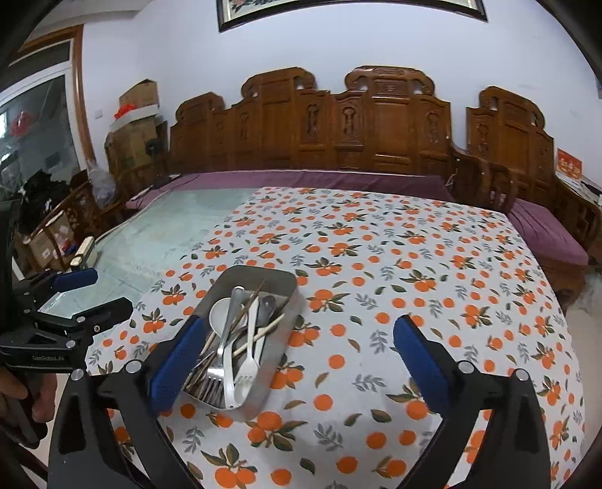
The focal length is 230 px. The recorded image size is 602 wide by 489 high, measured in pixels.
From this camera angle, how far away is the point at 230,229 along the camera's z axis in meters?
0.564

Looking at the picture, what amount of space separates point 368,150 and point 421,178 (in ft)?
1.086

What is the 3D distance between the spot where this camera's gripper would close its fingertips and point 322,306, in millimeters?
218

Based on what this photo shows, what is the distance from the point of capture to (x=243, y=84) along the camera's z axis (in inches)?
48.88

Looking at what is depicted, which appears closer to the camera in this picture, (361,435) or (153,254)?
(361,435)

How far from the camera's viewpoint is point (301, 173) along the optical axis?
4.061ft

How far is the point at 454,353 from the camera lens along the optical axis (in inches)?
9.38

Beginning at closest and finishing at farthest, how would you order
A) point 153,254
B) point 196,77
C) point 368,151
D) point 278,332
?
1. point 278,332
2. point 153,254
3. point 368,151
4. point 196,77

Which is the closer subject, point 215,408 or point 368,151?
point 215,408

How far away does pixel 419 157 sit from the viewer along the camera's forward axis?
107.1 cm

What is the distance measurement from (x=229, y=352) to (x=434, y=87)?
145.8 cm

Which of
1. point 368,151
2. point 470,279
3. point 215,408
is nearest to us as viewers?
point 215,408

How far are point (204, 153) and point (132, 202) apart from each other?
2.158 ft

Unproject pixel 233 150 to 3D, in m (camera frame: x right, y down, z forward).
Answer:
(-0.467, -0.725, 1.470)

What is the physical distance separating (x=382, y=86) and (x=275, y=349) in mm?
1373

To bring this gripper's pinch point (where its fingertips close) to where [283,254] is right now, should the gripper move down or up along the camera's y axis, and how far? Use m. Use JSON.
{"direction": "up", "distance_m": 0.035}

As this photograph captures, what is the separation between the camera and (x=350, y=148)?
120.1cm

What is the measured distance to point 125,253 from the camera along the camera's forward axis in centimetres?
54.4

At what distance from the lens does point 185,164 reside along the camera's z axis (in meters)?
1.659

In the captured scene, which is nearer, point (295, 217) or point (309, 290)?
point (309, 290)

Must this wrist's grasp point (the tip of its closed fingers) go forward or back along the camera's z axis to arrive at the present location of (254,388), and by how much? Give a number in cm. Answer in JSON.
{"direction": "forward", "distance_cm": 7.4}

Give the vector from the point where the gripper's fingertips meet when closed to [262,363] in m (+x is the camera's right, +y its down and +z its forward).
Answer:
(-0.039, 0.077, 0.089)

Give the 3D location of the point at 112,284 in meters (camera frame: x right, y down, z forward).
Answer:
(-0.464, 0.076, 0.432)

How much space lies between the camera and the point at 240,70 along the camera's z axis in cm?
120.4

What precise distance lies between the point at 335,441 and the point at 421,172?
4.212 feet

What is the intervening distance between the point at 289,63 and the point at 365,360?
5.177 feet

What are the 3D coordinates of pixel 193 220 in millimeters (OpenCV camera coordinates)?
(-322, -101, 648)
